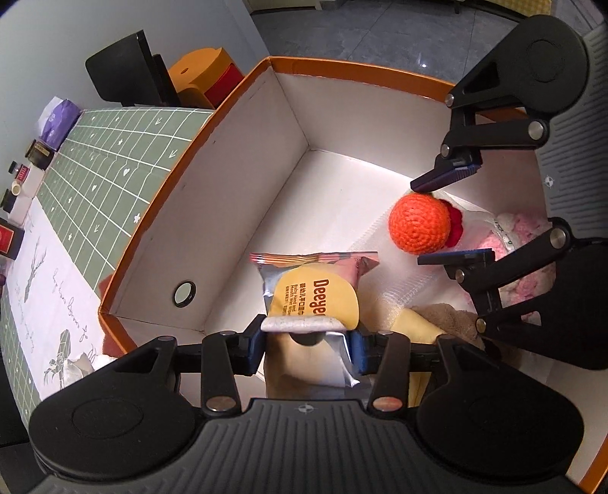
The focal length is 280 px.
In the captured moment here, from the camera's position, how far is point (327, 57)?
54.06 inches

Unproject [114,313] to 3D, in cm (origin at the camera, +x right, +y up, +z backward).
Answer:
(-11.7, -3.7, -14.4)

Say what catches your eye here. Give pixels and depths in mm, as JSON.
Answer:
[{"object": "box", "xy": [243, 160], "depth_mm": 197}]

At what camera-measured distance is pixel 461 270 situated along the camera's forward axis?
0.129 m

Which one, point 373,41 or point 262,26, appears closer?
point 373,41

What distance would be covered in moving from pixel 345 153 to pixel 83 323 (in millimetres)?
398

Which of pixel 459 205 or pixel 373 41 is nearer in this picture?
pixel 459 205

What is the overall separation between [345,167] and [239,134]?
0.108 meters

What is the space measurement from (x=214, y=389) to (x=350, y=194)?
0.204 meters

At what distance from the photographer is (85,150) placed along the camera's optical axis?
46.4 cm

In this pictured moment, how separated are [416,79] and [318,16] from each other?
2223 mm

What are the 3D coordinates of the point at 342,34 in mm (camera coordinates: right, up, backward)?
(242, 1418, -1424)

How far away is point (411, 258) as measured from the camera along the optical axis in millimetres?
205

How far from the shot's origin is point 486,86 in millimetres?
95

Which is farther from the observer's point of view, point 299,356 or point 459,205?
point 459,205

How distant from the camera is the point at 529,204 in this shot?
15.3 centimetres

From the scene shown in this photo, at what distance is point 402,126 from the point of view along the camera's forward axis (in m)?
0.178

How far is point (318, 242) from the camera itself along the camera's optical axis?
23.5cm
